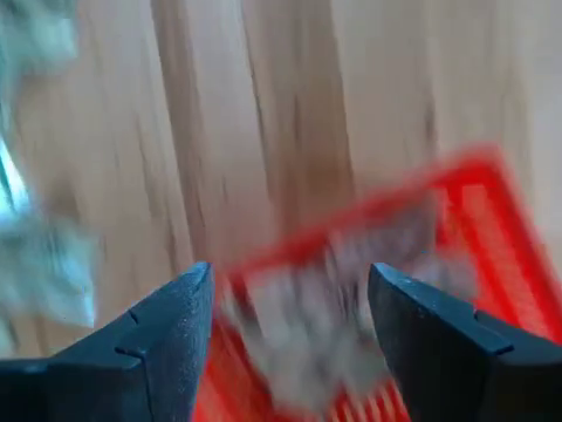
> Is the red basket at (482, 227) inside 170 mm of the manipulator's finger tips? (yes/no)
yes
